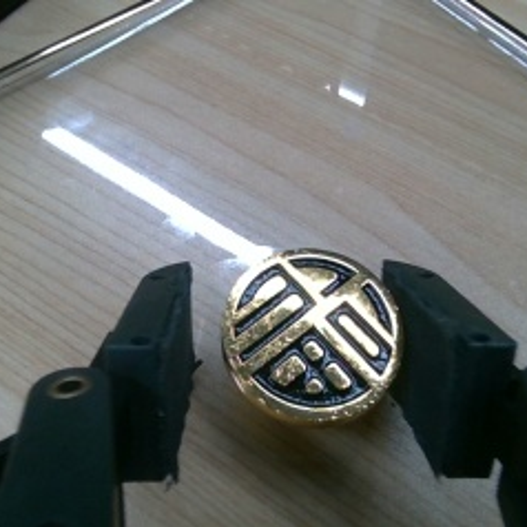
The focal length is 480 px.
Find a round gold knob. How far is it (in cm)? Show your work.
Position in the image: (313, 333)
Endpoints: (224, 335), (401, 335)
Span in pixels = 401 - 224 = 177 px
Real span: about 3.0 cm
Distance = focal length * real span / span in pixels = 480 * 3.0 / 177 = 8.1 cm
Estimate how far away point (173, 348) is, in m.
0.074
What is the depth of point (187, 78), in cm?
15.5
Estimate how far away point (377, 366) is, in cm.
8.0
